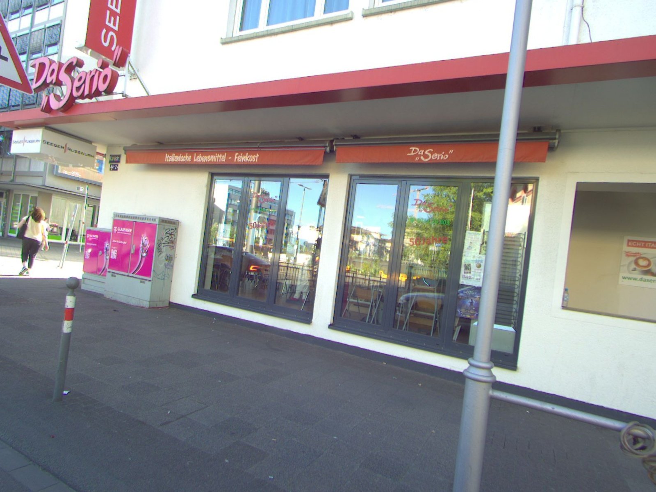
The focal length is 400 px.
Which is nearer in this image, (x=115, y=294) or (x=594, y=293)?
(x=594, y=293)

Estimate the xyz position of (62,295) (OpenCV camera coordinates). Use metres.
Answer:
(-5.39, 0.97, 7.94)

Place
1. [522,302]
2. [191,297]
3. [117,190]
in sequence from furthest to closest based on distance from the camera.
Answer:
[117,190] → [191,297] → [522,302]

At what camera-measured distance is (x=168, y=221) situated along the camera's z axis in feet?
25.8

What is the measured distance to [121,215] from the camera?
810cm

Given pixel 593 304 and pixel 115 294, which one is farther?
pixel 115 294

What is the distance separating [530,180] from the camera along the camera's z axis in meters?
5.39

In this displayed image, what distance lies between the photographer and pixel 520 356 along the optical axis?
17.0 feet

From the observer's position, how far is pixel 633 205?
6524mm

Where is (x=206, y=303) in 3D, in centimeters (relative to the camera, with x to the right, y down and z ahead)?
(-234, 106, 762)

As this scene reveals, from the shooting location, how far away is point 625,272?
648 cm

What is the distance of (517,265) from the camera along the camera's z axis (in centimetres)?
547

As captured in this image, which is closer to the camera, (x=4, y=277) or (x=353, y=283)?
(x=353, y=283)

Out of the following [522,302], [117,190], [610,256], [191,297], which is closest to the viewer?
[522,302]

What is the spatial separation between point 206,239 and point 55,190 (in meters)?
20.1

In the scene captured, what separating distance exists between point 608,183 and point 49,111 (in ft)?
30.1

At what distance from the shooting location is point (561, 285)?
507 centimetres

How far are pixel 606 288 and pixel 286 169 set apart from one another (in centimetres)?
548

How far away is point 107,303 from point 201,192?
2816 millimetres

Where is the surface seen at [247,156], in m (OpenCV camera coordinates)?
(-1.39, -1.49, 6.95)

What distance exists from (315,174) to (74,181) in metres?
24.5

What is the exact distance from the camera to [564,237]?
513cm

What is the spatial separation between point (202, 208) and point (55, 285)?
4369mm
